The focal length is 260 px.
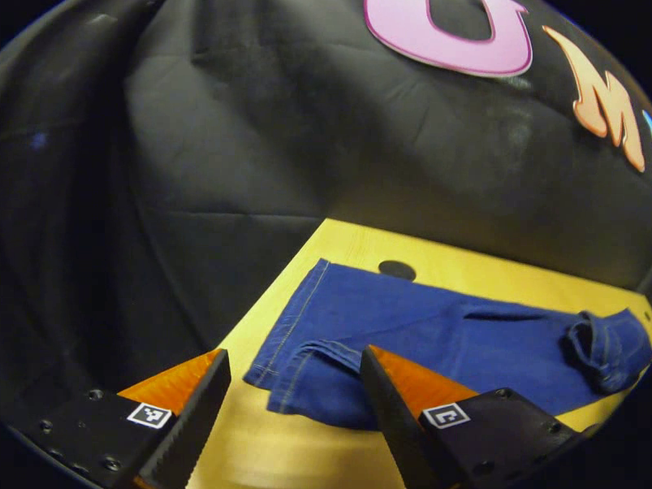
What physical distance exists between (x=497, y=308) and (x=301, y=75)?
1.477 ft

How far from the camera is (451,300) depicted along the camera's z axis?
10.10 inches

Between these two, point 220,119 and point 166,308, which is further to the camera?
point 166,308

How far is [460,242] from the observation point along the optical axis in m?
0.428

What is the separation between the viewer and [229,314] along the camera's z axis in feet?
1.851

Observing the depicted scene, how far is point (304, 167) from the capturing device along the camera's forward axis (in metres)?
0.418

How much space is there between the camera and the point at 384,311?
0.240 m

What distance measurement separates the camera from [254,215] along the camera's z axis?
1.500 feet

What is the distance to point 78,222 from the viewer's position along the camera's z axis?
0.303m

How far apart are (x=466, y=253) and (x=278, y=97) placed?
42.8cm

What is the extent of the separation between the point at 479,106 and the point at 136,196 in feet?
2.166

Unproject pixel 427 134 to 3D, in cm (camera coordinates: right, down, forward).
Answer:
(15.9, -18.9, 34.3)

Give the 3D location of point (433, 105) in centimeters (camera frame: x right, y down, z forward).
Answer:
(16.6, -23.4, 31.3)

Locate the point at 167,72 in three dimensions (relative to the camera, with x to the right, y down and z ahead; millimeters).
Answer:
(-289, -378, 320)

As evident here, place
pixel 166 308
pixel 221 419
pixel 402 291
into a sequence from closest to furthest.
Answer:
pixel 221 419 → pixel 402 291 → pixel 166 308

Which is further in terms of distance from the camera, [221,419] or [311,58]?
[311,58]

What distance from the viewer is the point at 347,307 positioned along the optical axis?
243 millimetres

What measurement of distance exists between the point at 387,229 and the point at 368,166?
13.2cm

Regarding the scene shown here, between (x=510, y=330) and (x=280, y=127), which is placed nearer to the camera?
(x=510, y=330)

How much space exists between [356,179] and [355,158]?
0.041 metres

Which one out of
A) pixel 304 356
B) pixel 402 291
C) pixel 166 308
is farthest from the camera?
pixel 166 308

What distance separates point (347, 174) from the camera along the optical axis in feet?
1.360

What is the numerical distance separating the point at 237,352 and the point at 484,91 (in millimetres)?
484
